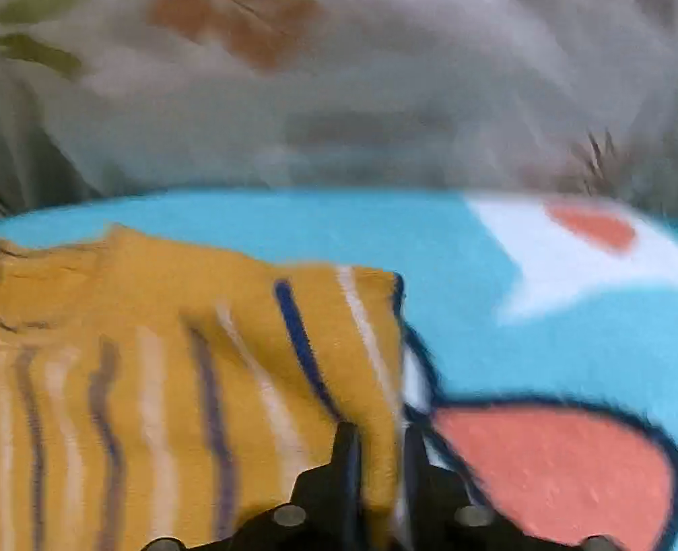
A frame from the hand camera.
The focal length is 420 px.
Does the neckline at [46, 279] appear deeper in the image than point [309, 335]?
yes
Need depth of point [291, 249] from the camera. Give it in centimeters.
roughly 20.3 cm
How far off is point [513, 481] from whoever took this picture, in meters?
roughly 0.121 m
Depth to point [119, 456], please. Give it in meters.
roughly 0.120 m
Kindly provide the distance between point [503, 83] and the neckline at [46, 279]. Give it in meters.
roughly 0.263 m
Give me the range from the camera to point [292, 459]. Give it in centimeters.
roughly 11.7 cm
